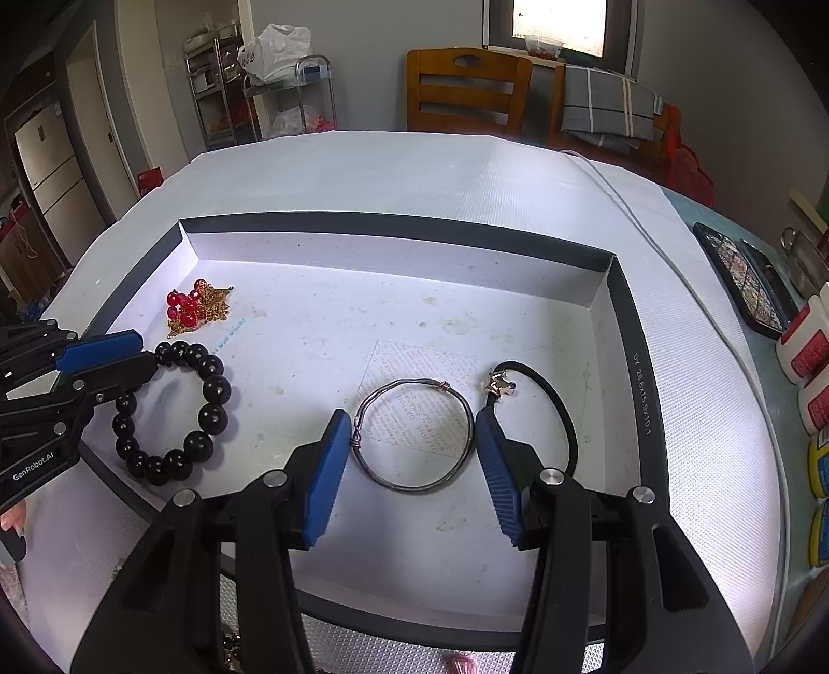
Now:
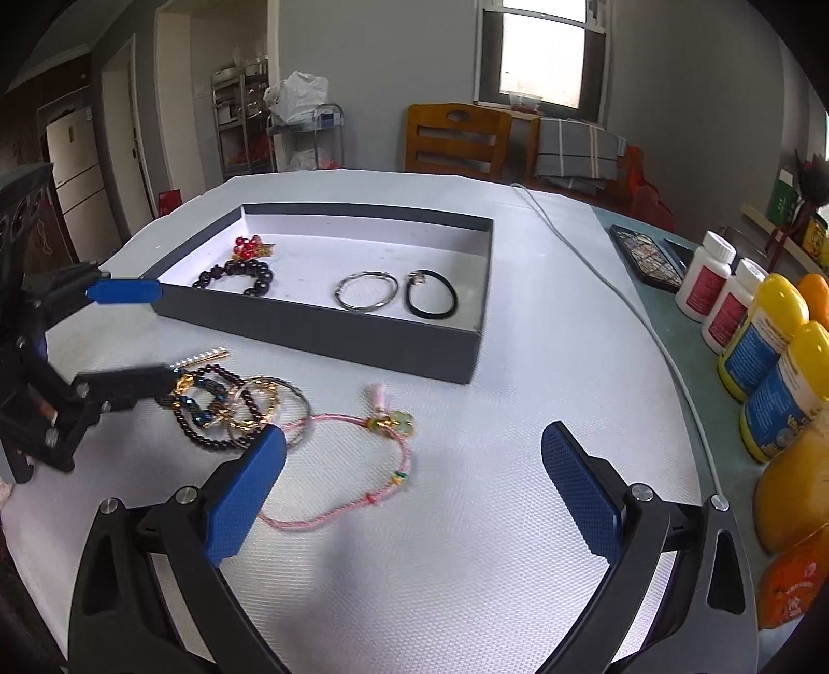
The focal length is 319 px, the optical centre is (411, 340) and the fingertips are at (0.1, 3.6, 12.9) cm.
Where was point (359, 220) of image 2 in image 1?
[370, 241]
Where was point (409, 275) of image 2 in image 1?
[485, 380]
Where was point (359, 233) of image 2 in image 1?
[375, 259]
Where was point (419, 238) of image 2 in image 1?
[482, 273]
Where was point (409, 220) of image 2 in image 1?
[465, 244]
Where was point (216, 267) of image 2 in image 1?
[147, 354]
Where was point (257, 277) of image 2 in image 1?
[205, 390]
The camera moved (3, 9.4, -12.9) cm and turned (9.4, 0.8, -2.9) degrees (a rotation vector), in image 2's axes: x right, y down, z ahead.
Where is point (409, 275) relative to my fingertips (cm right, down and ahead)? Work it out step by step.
In image 1: (485, 380)
Lens distortion: small
Corrected for the turn = (485, 380) rotated by (-9.4, -0.8, 2.9) degrees = (479, 438)
Parallax in y = 438 − 275 = 163 px
Pixels from centre = 438 − 340 = 98 px
Depth = (focal length × move down − pixels from centre × move ahead) ÷ parallax = (319 × 9.4 − 98 × (-12.9)) ÷ 163 = (2998.6 − (-1264.2)) ÷ 163 = 4262.8 ÷ 163 = 26.2 cm
Right of the camera = (x − centre x) × depth ÷ focal length = (409 − 411) × 26.2 ÷ 319 = -0.2 cm
Down from the camera = (y − centre y) × depth ÷ focal length = (275 − 340) × 26.2 ÷ 319 = -5.3 cm
From the fingertips = (right, down, depth) − fingertips = (-0.2, -5.3, 26.2) − (0.1, 3.6, 12.9) = (-0.3, -8.9, 13.3) cm
Between the fingers? no
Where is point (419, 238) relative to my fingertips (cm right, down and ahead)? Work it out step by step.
In image 1: (482, 273)
Lens distortion: small
Corrected for the turn = (482, 273) rotated by (-9.4, -0.8, 2.9) degrees = (478, 330)
Parallax in y = 330 − 238 = 92 px
Pixels from centre = 330 − 340 = -10 px
Depth = (focal length × move down − pixels from centre × move ahead) ÷ parallax = (319 × 9.4 − (-10) × (-12.9)) ÷ 92 = (2998.6 − 129) ÷ 92 = 2869.6 ÷ 92 = 31.2 cm
Right of the camera ≈ 0.9 cm
Down from the camera ≈ -10.3 cm
From the fingertips = (right, down, depth) − fingertips = (0.9, -10.3, 31.2) − (0.1, 3.6, 12.9) = (0.8, -13.9, 18.3) cm
Between the fingers? no
